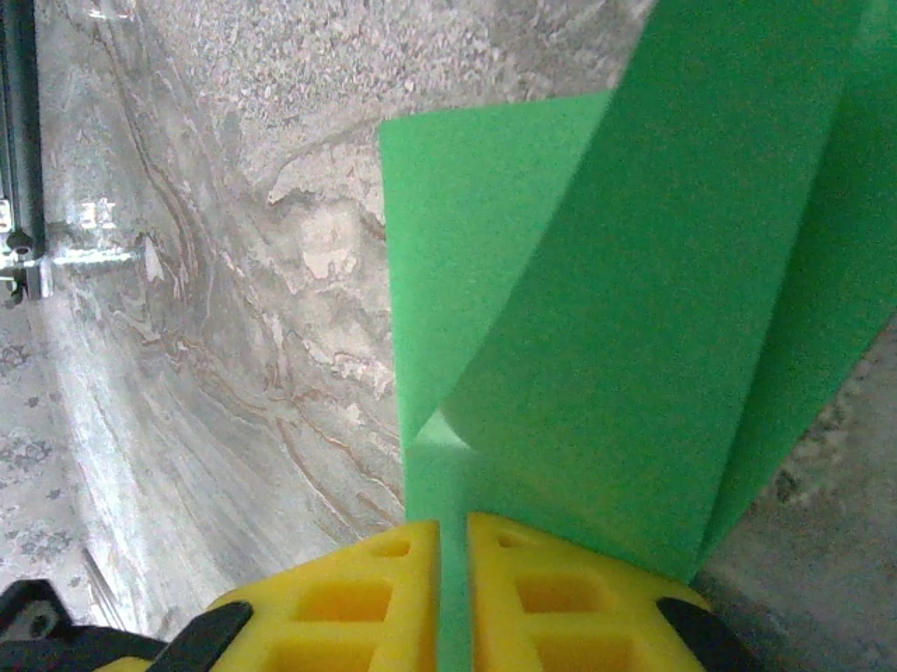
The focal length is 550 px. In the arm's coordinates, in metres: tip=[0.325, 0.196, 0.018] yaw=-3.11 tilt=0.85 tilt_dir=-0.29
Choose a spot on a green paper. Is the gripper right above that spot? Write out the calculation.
Green paper: pixel (630, 322)
Spot straight below the gripper: (476, 532)
Offset right in the image ≈ 0.029 m
Offset up in the image ≈ 0.041 m
Image right, in the arm's axes = (cos(yaw), sin(yaw)) = (cos(-3.11), sin(-3.11)) = (-1.000, -0.032)
Image up, in the arm's axes = (-sin(yaw), cos(yaw)) = (0.032, -1.000)
Move = offset right · image right + offset up · image up = 0.029 · (-1.000, -0.032) + 0.041 · (0.032, -1.000) = (-0.028, -0.042) m
Goal = tip + move = (0.325, 0.196) + (-0.028, -0.042) = (0.297, 0.154) m
Length of the move = √((-0.028)² + (-0.042)²) = 0.050 m
Lined up (within 0.02 m)? 0.050 ≥ 0.02, so no
